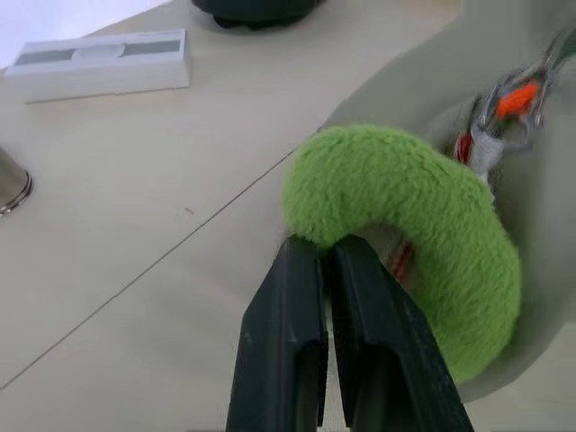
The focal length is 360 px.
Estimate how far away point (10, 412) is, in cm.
19.2
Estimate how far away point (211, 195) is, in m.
0.29
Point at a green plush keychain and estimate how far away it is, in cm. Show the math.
Pixel: (409, 225)
Edge pixels: (312, 138), (514, 321)
Size in the image = √((514 - 312)² + (321 - 138)²) = 273 px
True size ≈ 6.9 cm
Depth = focal length × true size / size in the image = 360 × 6.9 / 273 = 9.1 cm
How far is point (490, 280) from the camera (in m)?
0.09
